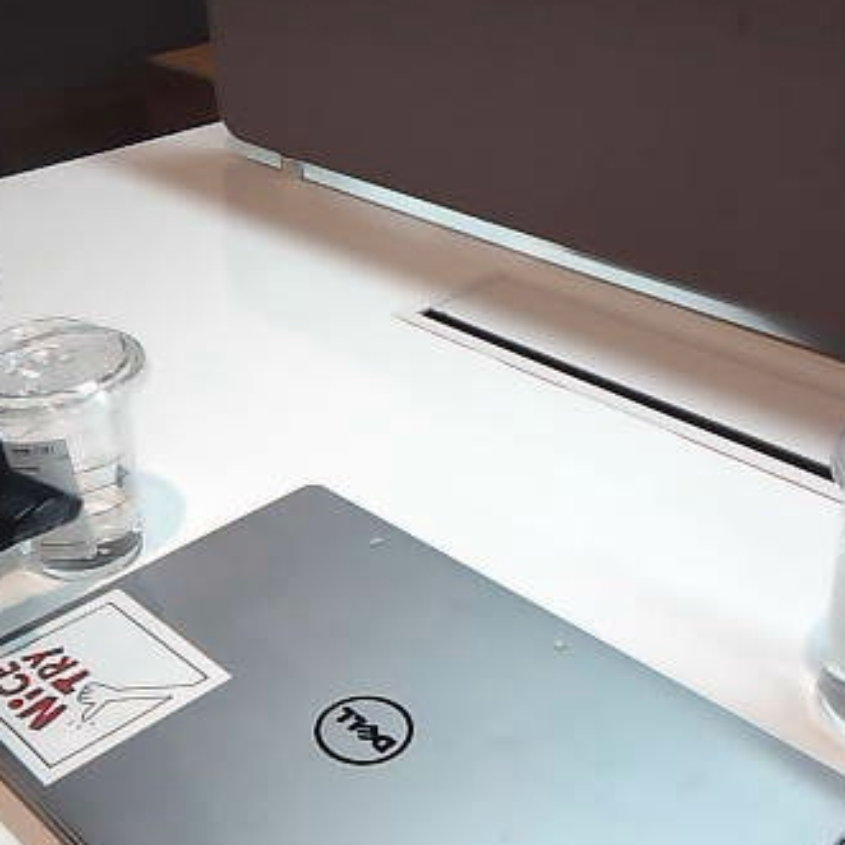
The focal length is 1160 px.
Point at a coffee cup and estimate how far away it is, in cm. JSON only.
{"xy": [54, 448], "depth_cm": 53.8}
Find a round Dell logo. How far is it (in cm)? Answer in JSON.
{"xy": [351, 731], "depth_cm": 47.1}
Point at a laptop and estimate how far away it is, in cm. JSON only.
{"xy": [504, 828], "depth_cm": 42.8}
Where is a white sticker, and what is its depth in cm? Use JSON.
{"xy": [75, 682], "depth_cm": 49.9}
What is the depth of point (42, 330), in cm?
56.8
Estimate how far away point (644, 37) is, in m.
0.76
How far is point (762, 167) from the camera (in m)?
0.74
